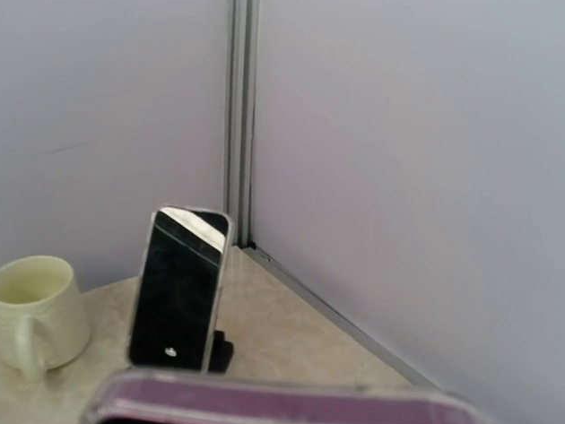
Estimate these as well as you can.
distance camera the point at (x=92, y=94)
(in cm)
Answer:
51cm
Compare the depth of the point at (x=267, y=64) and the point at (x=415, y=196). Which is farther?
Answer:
The point at (x=267, y=64)
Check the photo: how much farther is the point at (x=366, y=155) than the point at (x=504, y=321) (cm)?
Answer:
10cm
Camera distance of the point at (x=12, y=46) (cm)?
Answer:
43cm
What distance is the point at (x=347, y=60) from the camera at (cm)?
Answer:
49cm
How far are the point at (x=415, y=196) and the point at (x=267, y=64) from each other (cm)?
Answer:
28cm
